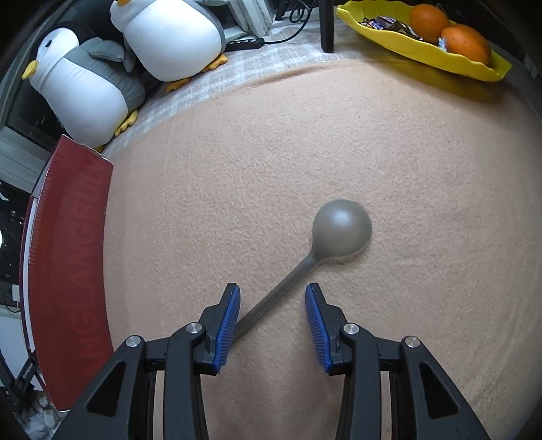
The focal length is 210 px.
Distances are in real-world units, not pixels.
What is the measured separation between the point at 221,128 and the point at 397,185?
0.162m

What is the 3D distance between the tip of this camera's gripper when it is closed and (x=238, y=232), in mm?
50

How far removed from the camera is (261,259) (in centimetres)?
14.0

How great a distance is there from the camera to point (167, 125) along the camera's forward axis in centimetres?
20.9

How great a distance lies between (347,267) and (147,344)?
11.6 cm

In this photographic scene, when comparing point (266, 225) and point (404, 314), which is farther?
point (266, 225)

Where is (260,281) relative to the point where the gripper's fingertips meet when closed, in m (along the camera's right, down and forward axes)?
(-0.009, -0.006, 0.007)

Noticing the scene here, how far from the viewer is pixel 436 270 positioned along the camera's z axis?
0.105 metres

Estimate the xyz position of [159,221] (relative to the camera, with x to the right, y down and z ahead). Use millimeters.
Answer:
(-104, -12, 174)

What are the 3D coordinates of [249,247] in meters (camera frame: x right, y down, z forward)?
(-0.016, 0.008, 0.144)

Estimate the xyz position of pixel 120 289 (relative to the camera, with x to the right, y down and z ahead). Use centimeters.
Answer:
(-16.0, 5.8, 17.3)

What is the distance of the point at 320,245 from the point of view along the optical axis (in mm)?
122

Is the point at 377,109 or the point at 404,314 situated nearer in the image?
the point at 404,314

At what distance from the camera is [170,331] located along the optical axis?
146 mm

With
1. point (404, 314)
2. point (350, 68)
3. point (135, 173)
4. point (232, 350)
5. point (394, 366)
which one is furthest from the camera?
point (135, 173)

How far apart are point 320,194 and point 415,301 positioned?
97mm

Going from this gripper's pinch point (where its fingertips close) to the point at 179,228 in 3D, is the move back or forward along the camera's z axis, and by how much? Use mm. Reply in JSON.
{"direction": "forward", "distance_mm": 35}

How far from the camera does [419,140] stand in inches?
4.92

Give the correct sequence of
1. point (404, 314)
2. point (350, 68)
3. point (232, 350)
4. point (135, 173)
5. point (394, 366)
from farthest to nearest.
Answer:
point (135, 173) → point (350, 68) → point (232, 350) → point (404, 314) → point (394, 366)

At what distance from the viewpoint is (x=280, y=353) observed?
0.121m

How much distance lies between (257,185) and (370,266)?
98mm

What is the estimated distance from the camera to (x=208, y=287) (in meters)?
0.145

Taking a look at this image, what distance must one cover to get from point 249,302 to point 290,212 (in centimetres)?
6.7

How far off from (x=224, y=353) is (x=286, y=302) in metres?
0.062

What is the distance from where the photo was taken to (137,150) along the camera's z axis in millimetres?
218

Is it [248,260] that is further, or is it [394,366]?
[248,260]

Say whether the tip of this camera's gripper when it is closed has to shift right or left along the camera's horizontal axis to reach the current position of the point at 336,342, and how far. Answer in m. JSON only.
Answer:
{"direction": "right", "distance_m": 0.024}
